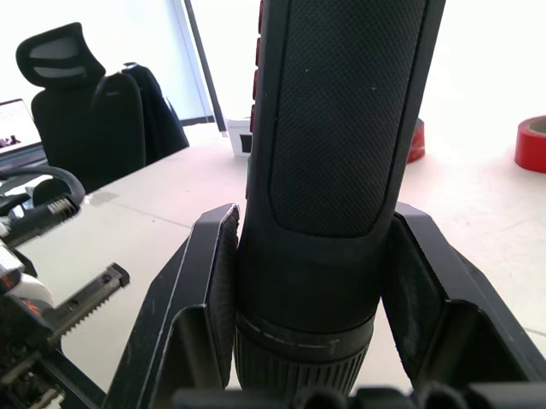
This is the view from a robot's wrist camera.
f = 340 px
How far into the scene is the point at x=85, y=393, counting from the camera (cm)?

14.0 centimetres, roughly.

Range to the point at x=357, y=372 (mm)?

Roughly 91 millimetres from the viewpoint.

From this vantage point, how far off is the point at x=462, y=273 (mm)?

Around 62 millimetres.

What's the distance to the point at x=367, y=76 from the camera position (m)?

Estimated at 0.060 metres.

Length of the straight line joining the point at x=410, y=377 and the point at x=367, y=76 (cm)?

approx 6.0 centimetres

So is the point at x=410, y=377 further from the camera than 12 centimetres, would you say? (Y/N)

N

